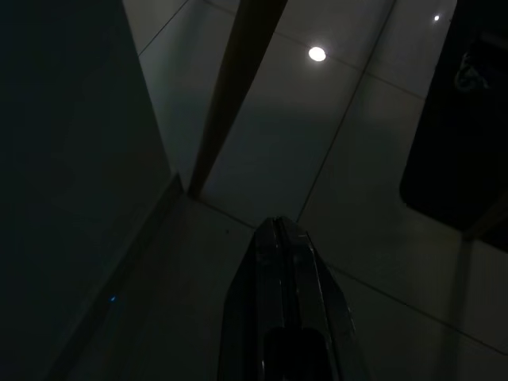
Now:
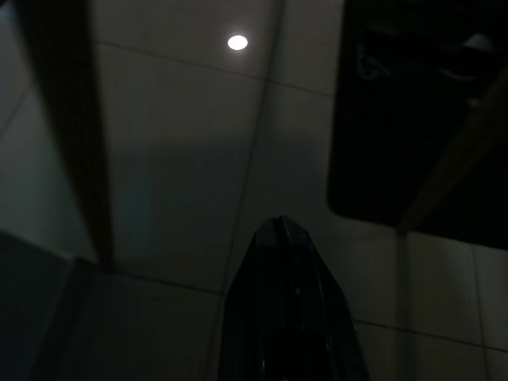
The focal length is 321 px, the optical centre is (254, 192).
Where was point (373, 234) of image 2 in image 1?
[439, 232]
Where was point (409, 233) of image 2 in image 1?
[475, 241]
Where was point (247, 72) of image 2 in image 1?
[347, 59]
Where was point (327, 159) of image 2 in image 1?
[407, 153]
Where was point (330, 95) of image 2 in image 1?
[422, 97]
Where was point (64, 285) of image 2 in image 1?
[163, 193]
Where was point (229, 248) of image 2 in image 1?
[301, 208]
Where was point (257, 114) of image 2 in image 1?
[349, 98]
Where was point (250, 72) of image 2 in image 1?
[350, 60]
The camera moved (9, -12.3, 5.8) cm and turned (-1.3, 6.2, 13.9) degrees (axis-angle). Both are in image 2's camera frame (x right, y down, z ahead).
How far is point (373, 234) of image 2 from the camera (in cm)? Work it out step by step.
Match in image 1: (439, 232)
Lens distortion: small
With the camera's turn undone = (439, 232) rotated by (1.3, -6.2, -13.9) degrees = (398, 184)
Shift in y = 184 − 234 = -50 px
Pixels from centre = 184 − 192 = -8 px
Depth = (focal length × move down − pixels from centre × move ahead) / shift = (321 × (-12.3) − (-8) × 5.8) / (-50) = (-3948.3 − (-46.4)) / (-50) = -3901.9 / (-50) = 78.0 cm
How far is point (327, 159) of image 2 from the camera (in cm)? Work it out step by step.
Match in image 1: (407, 153)
Lens distortion: small
With the camera's turn undone = (407, 153) rotated by (1.3, -6.2, -13.9) degrees = (353, 117)
Shift in y = 117 − 159 = -42 px
Pixels from centre = 117 − 192 = -75 px
Depth = (focal length × move down − pixels from centre × move ahead) / shift = (321 × (-12.3) − (-75) × 5.8) / (-42) = (-3948.3 − (-435)) / (-42) = -3513.3 / (-42) = 83.7 cm
